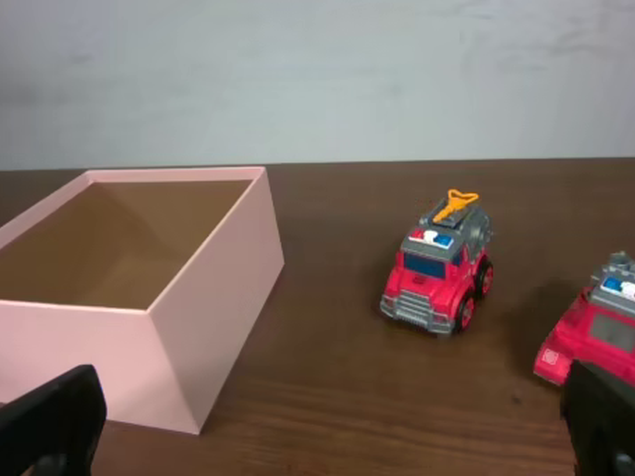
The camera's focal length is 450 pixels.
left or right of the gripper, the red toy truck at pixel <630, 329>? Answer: Right.
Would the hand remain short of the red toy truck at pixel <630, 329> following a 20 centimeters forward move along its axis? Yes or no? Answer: No.
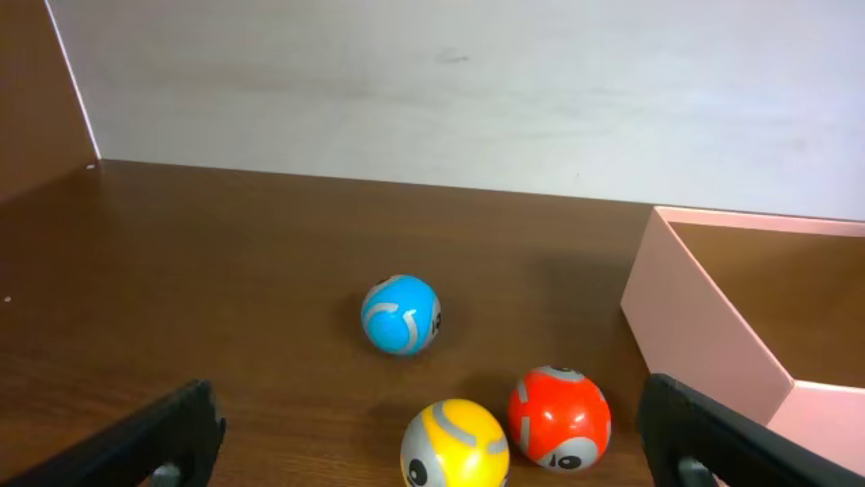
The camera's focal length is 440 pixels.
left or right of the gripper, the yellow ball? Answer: Right.
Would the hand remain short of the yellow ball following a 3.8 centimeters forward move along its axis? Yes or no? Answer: Yes.
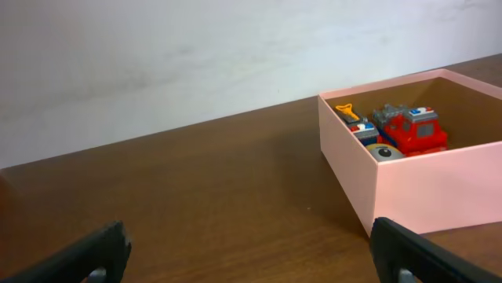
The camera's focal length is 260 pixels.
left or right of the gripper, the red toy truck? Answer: Right.
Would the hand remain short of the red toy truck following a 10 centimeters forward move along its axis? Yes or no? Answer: Yes.
